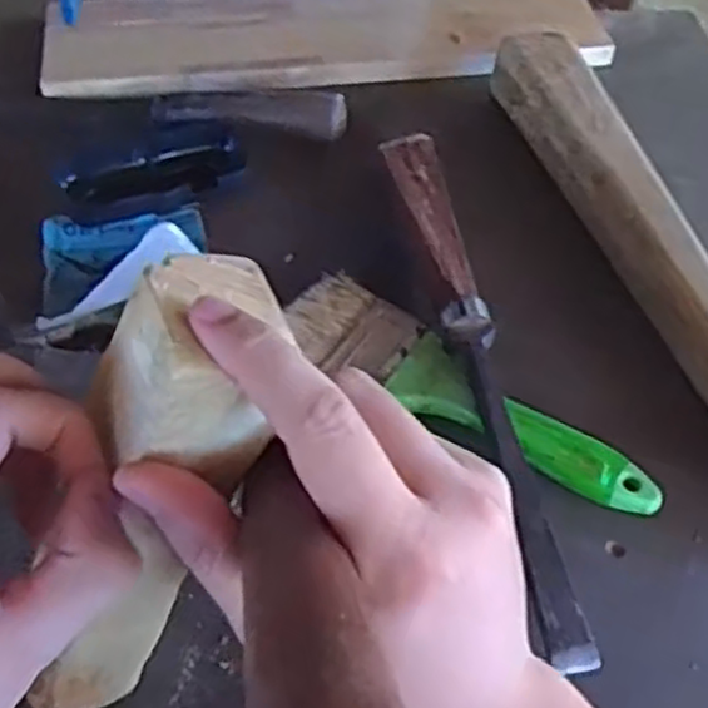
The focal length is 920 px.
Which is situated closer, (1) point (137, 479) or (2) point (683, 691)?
(1) point (137, 479)

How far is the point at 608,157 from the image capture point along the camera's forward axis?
0.516m

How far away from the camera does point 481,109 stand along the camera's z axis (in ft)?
2.020

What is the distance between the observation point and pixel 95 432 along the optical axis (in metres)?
0.267

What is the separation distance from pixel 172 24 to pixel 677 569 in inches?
19.05

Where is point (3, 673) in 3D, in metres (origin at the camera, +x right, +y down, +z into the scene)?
(-0.096, 0.087, 0.251)

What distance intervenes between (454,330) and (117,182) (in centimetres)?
21.6

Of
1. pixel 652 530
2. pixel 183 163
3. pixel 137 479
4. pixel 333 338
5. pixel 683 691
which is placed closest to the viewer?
pixel 137 479

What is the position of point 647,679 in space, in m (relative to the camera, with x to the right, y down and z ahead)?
(0.114, 0.127, 0.361)

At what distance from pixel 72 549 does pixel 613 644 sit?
22.3 centimetres

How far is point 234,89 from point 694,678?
16.69 inches

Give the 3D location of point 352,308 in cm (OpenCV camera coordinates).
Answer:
(-0.1, -2.3, 46.8)

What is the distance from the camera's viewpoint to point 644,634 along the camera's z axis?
0.373 metres

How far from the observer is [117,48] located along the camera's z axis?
2.043 ft

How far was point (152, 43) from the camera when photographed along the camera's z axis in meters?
0.634

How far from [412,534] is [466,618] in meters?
0.036

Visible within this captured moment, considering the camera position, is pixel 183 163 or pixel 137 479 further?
pixel 183 163

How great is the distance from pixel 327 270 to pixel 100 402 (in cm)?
23.4

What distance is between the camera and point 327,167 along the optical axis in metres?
0.540

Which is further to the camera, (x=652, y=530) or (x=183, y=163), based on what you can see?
(x=183, y=163)

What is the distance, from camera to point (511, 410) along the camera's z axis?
0.421 m

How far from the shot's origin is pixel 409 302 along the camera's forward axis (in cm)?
47.3

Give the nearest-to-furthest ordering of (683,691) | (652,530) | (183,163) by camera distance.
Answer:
(683,691)
(652,530)
(183,163)
